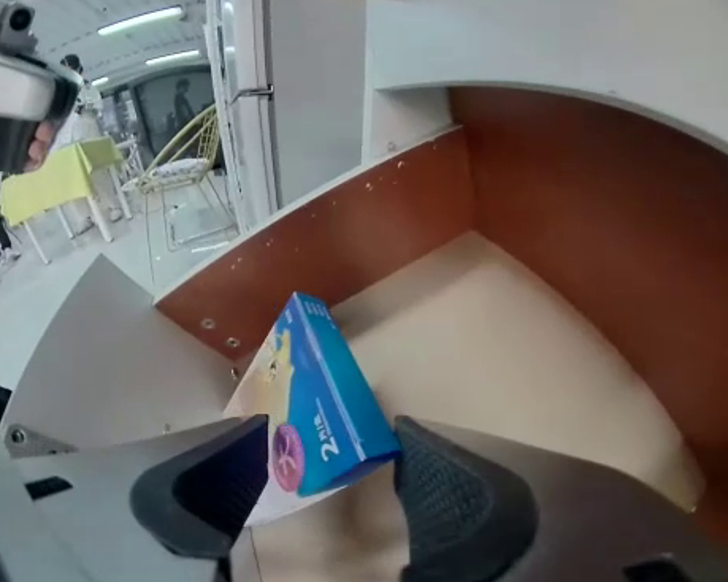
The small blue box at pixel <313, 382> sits 3.9 in from the camera.
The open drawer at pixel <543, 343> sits 5.4 in from the camera.
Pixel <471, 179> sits 7.6 in from the camera.
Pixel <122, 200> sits 50.0 in from the camera.
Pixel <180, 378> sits 5.3 in from the camera.
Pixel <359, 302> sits 8.3 in from the camera.
